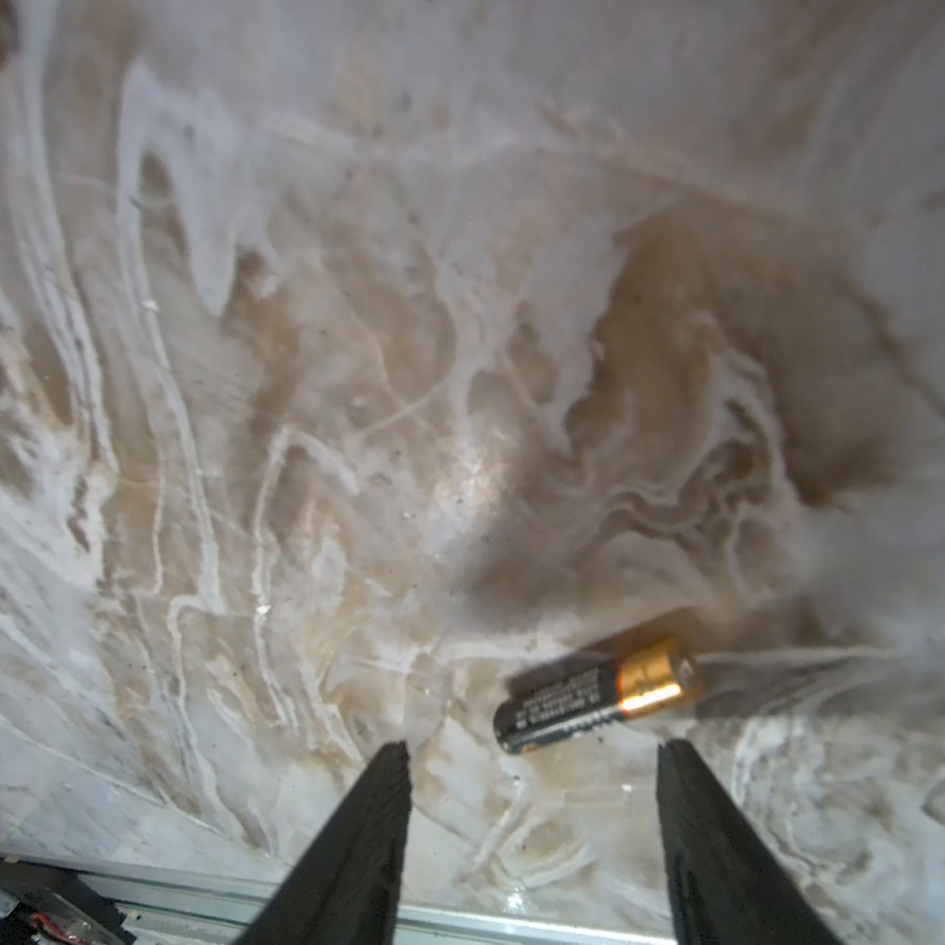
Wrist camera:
What do the fingertips have to move, sideways, up/down and forward/back, to reach the battery at (639, 683)? Give it in cm. Digits only. Positive means left and down and forward. Answer: (-1.8, -1.8, 0.2)
